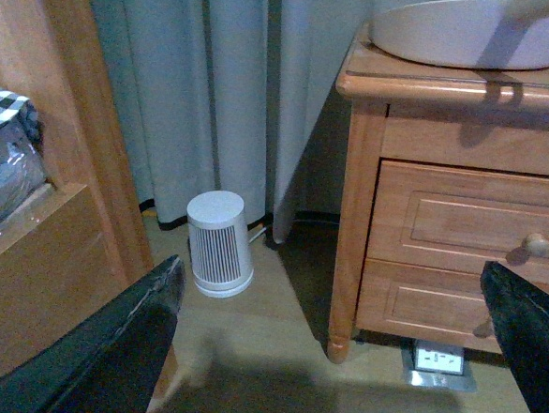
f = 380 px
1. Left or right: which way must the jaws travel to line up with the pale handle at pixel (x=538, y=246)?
Right
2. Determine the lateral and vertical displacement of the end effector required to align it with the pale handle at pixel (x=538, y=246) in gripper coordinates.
9.9 in to the right, then 7.2 in down
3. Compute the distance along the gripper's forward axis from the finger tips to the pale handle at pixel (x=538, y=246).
9.6 in
